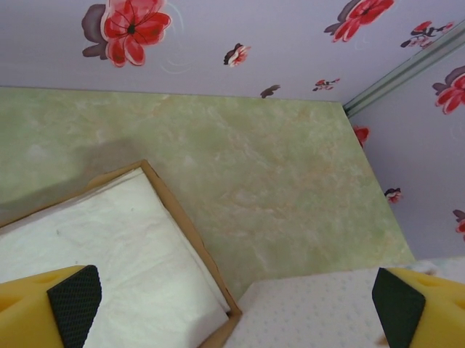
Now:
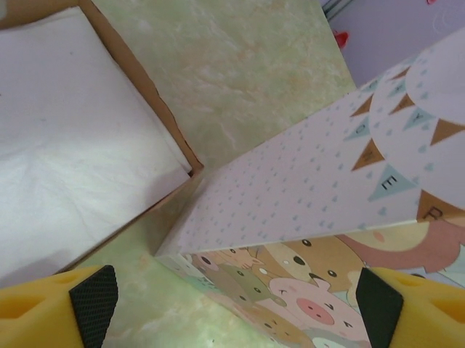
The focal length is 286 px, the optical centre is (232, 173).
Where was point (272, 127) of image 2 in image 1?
[301, 242]
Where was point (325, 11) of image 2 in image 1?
[346, 109]
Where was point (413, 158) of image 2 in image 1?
out of view
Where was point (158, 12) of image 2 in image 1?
[200, 145]
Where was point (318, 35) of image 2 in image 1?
[341, 137]
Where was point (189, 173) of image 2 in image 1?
[228, 313]
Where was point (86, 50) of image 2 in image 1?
[143, 204]
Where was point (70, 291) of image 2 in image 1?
on the gripper
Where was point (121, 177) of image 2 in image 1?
[169, 325]
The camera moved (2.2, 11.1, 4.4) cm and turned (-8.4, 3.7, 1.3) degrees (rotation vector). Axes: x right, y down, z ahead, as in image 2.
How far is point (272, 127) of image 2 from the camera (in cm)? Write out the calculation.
Same point in image 1: (301, 242)
Lens distortion: small
Without the rotation = (301, 242) rotated by (8.4, -3.7, -1.3) degrees = (281, 197)
Disparity in y = 197 - 127 = 70 px
Pixels from centre = 197 - 173 = 24 px
Depth = (focal length × move down - pixels from centre × move ahead) / disparity = (286 × 11.1 - 24 × 4.4) / 70 = (3174.6 - 105.6) / 70 = 3069 / 70 = 43.8 cm
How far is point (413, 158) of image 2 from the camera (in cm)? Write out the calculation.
Same point in image 1: out of view, so can't triangulate
Depth ≈ 10.9 cm
